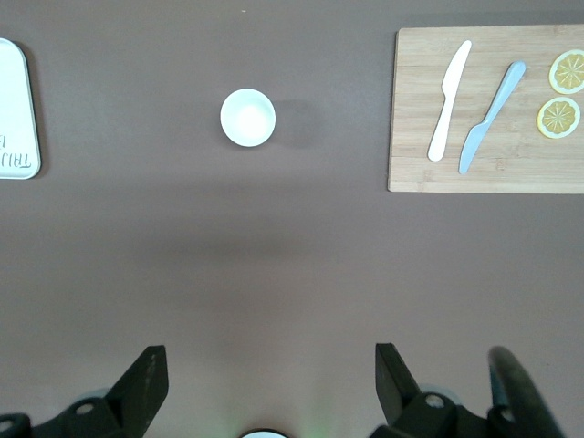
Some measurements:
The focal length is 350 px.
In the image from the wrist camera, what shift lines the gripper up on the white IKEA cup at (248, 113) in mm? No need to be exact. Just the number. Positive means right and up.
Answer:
[-51, 171]
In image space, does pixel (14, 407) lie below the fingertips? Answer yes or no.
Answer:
yes
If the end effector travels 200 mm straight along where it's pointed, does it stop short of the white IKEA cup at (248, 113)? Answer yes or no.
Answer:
yes
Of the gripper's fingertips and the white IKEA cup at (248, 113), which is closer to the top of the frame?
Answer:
the white IKEA cup at (248, 113)
